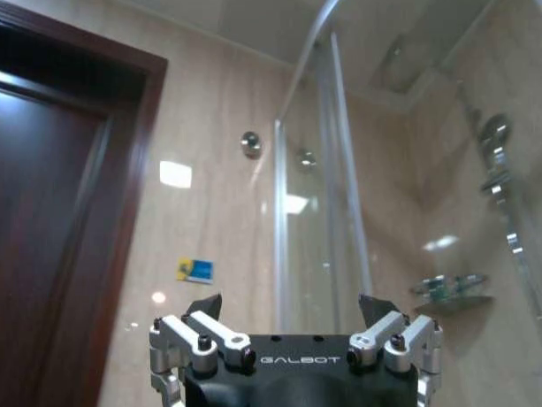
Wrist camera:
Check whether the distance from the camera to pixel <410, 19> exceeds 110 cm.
yes
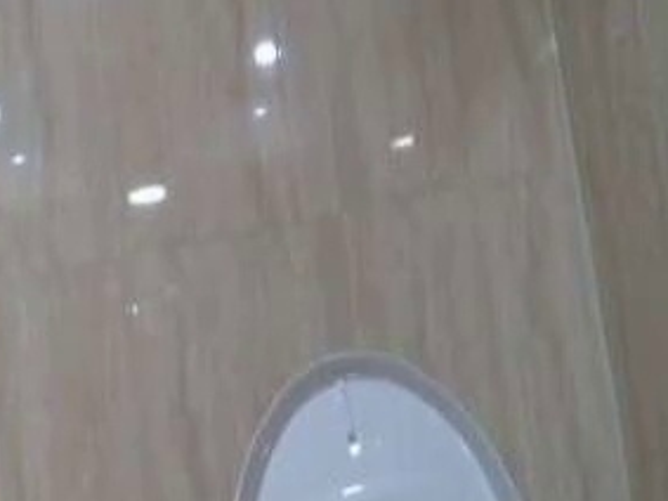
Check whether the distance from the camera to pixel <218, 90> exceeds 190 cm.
no
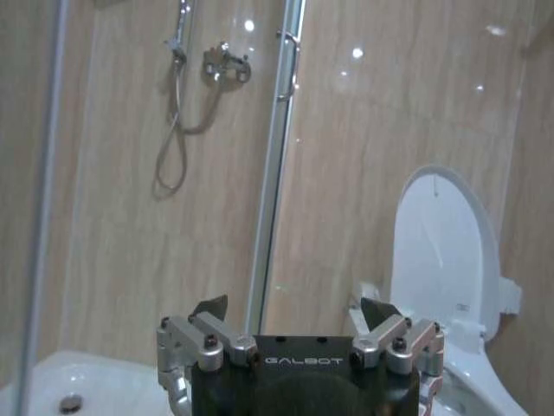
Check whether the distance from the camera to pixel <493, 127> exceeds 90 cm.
yes
